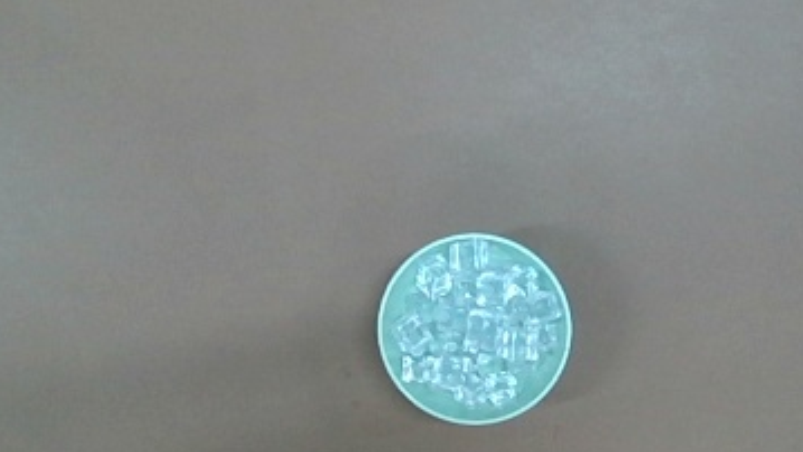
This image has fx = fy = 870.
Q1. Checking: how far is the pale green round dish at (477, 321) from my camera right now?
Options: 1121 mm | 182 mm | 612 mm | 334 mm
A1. 612 mm

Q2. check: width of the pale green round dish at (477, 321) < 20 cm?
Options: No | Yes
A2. Yes

